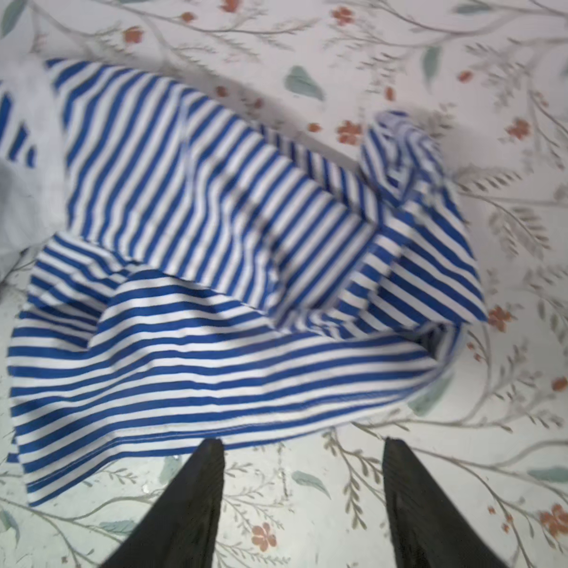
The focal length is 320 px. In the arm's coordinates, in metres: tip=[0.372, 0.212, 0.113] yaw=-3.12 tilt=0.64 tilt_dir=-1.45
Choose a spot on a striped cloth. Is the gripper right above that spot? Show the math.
Striped cloth: pixel (254, 288)
Spot straight below the gripper: (315, 402)
Offset right in the picture: about -0.032 m
Offset up in the picture: about 0.058 m
Picture right, in the arm's axes = (cos(yaw), sin(yaw)) = (cos(-3.12), sin(-3.12)) = (-1.000, -0.022)
Picture up, in the arm's axes = (-sin(yaw), cos(yaw)) = (0.022, -1.000)
Move = offset right * picture right + offset up * picture up = -0.032 * (-1.000, -0.022) + 0.058 * (0.022, -1.000) = (0.033, -0.057) m
Target = tip + move = (0.372, 0.212) + (0.033, -0.057) = (0.405, 0.155) m
Distance to move = sqrt(0.033^2 + (-0.057)^2) = 0.066 m
Lined up (within 0.02 m)? 0.066 >= 0.02, so no
